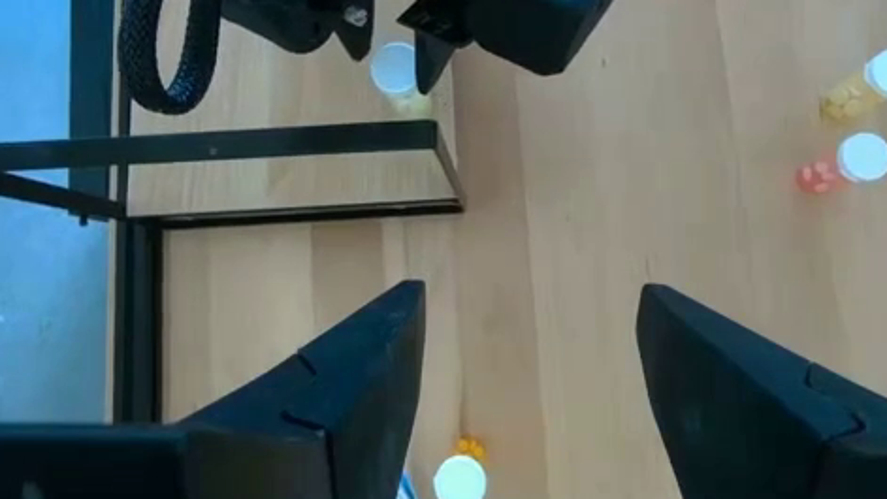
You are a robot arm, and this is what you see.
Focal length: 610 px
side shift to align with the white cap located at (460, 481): Left: 2.1 cm
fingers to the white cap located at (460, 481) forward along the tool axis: 15.8 cm
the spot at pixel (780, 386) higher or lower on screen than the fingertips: Lower
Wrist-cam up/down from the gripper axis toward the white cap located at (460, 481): Down
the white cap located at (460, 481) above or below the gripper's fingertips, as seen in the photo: Below
